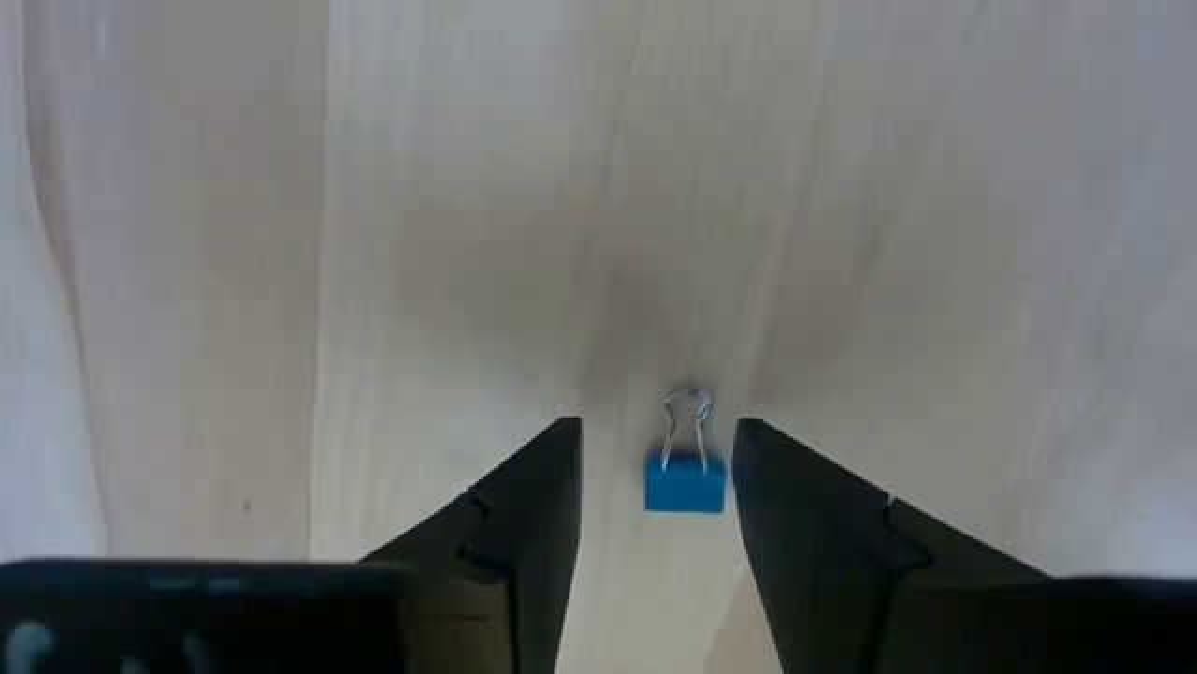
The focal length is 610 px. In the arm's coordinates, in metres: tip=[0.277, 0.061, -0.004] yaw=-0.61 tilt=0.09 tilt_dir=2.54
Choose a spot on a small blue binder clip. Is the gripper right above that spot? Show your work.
Small blue binder clip: pixel (687, 474)
Spot straight below the gripper: (660, 413)
Offset right in the image ≈ 0.006 m
Offset up in the image ≈ -0.012 m
Image right, in the arm's axes = (cos(yaw), sin(yaw)) = (cos(-0.61), sin(-0.61)) = (0.820, -0.573)
Image up, in the arm's axes = (-sin(yaw), cos(yaw)) = (0.573, 0.820)
Move = offset right × image right + offset up × image up = 0.006 × (0.820, -0.573) + (-0.012) × (0.573, 0.820) = (-0.002, -0.013) m
Target = tip + move = (0.277, 0.061) + (-0.002, -0.013) = (0.275, 0.048) m
Distance to move = √((-0.002)² + (-0.013)²) = 0.013 m
Lined up (within 0.02 m)? 0.013 < 0.02, so yes
